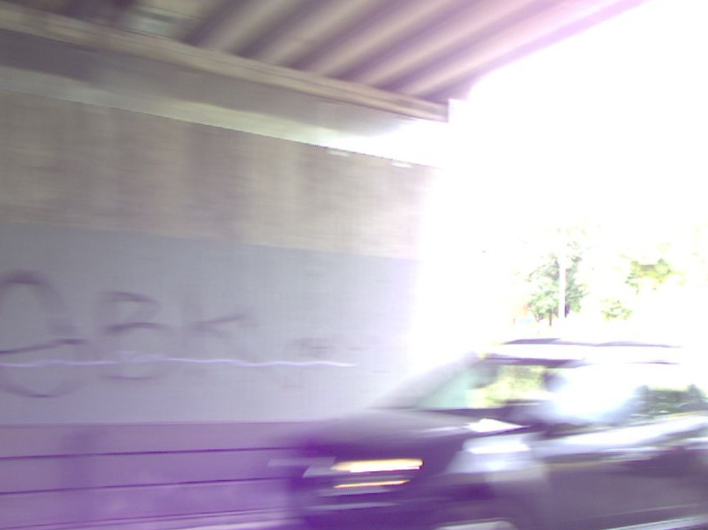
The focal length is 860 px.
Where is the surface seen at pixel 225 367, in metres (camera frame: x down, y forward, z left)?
(1.14, 9.82, 1.46)

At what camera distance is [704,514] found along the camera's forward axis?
20.6ft

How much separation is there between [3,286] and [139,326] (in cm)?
144

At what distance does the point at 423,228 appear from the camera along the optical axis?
11466 mm

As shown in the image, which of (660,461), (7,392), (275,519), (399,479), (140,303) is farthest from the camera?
(140,303)

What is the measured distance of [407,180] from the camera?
11428mm

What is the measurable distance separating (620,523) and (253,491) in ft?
10.1

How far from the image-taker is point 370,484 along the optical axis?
5.64 m

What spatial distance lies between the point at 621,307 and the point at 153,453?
60.0 m

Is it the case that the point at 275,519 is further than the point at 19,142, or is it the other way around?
the point at 19,142

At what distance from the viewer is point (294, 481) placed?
24.5 feet

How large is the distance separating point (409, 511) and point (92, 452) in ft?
8.91

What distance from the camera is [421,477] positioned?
5370mm

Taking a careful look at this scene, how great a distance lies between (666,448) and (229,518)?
11.4 feet

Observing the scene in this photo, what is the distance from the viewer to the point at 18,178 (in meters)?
8.85

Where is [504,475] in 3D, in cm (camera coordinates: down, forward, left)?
(124, 520, -93)

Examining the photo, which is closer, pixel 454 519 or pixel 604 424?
pixel 454 519

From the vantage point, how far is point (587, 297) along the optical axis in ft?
247

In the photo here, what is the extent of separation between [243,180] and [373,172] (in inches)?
72.1

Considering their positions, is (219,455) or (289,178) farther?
(289,178)

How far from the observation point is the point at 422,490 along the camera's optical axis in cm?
549

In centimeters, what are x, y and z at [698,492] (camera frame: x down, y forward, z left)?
(165, 635, -261)

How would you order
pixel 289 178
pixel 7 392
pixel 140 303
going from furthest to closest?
pixel 289 178, pixel 140 303, pixel 7 392
